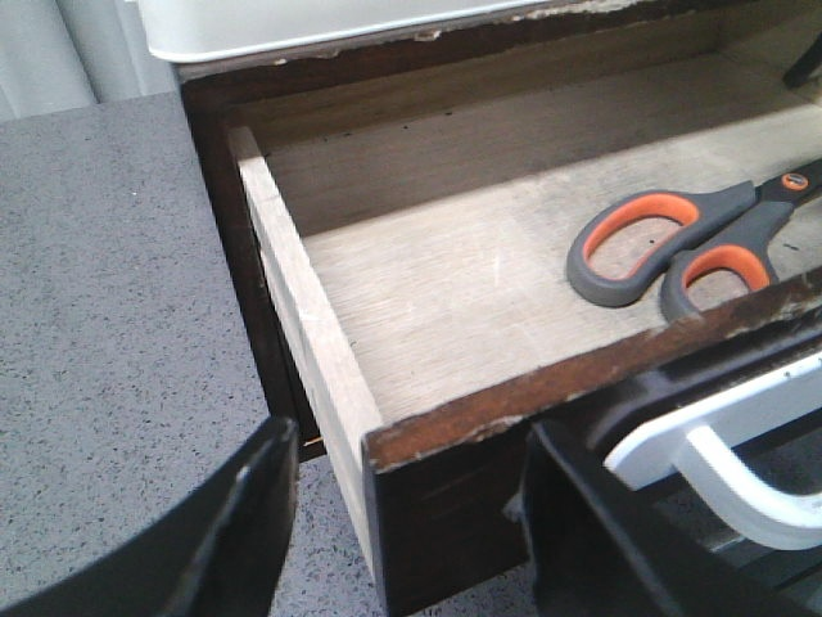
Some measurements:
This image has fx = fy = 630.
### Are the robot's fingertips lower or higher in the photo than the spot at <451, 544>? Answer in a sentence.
In the photo, the robot's fingertips appear higher than the spot at <451, 544>.

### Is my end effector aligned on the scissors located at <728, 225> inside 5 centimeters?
No.

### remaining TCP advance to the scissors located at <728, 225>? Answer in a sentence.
The forward distance from the fingertips along the gripper's pointing direction to the scissors located at <728, 225> is 15.7 centimeters.

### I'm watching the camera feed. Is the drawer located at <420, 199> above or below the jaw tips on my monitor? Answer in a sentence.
The drawer located at <420, 199> appears above the jaw tips in the 2D image.

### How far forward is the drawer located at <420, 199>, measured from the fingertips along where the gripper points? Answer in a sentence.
Only counting the approach direction, the drawer located at <420, 199> is forward of the fingertip plane by 18.0 centimeters.

